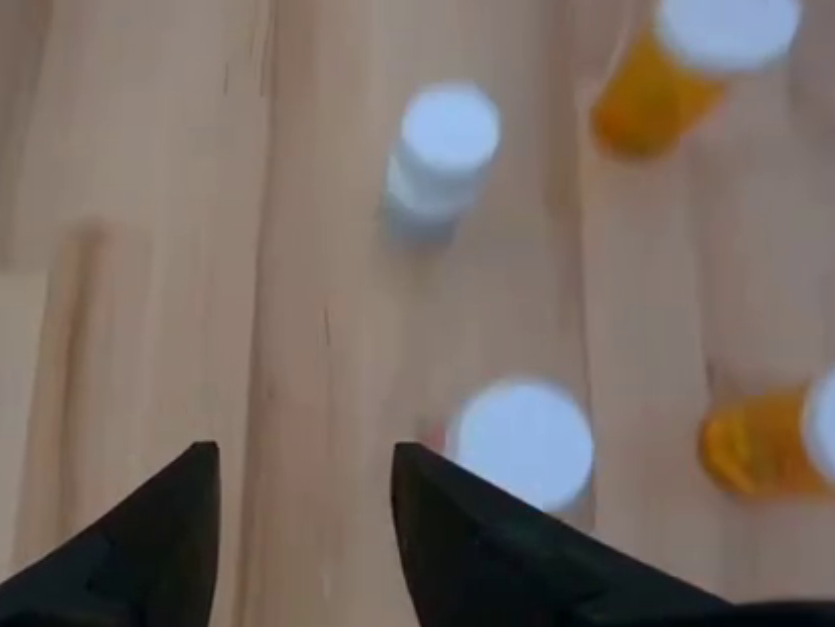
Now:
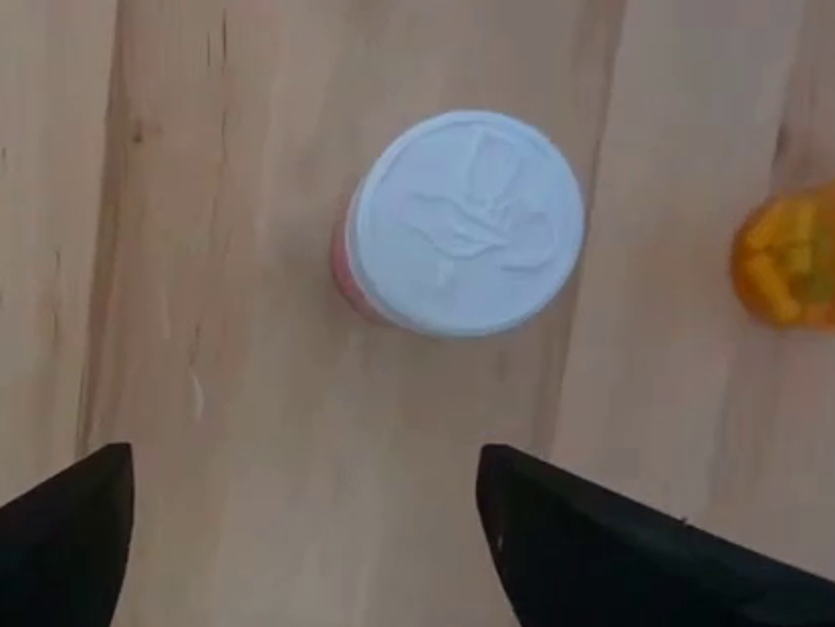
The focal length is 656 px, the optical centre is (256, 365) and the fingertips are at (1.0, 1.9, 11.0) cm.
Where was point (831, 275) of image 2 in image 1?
[769, 462]
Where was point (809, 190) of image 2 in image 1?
[738, 405]
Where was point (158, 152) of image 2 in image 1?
[285, 405]
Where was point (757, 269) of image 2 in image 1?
[719, 461]
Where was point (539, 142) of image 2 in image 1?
[559, 394]
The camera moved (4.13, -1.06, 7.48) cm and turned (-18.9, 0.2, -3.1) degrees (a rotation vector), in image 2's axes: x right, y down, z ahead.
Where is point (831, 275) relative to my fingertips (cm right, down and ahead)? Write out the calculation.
Match in image 1: (769, 462)
Lens distortion: small
Corrected for the turn = (769, 462) rotated by (18.9, -0.2, 3.1) degrees = (765, 271)
Parallax in x = 765 - 831 = -66 px
Pixels from centre = 765 - 256 = 509 px
Depth = (focal length × move right - pixels from centre × move ahead) / parallax = (656 × 4.13 - 509 × 7.48) / (-66) = (2709.28 - 3807.32) / (-66) = -1098.04 / (-66) = 16.6 cm
Right of the camera ≈ 14.8 cm
Down from the camera ≈ -2.3 cm
Offset = (right, down, depth) - fingertips = (14.8, -2.3, 16.6) - (1.0, 1.9, 11.0) = (13.8, -4.2, 5.6) cm
Between the fingers? no
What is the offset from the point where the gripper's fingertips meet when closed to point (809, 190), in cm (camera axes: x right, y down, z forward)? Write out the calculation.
Match in image 1: (738, 405)
Lens distortion: small
Corrected for the turn = (738, 405) rotated by (18.9, -0.2, 3.1) degrees = (751, 212)
Parallax in x = 751 - 809 = -58 px
Pixels from centre = 751 - 256 = 495 px
Depth = (focal length × move right - pixels from centre × move ahead) / parallax = (656 × 4.13 - 495 × 7.48) / (-58) = (2709.28 - 3702.6) / (-58) = -993.32 / (-58) = 17.1 cm
Right of the camera ≈ 14.6 cm
Down from the camera ≈ -4.6 cm
Offset = (right, down, depth) - fingertips = (14.6, -4.6, 17.1) - (1.0, 1.9, 11.0) = (13.6, -6.5, 6.1) cm
Between the fingers? no
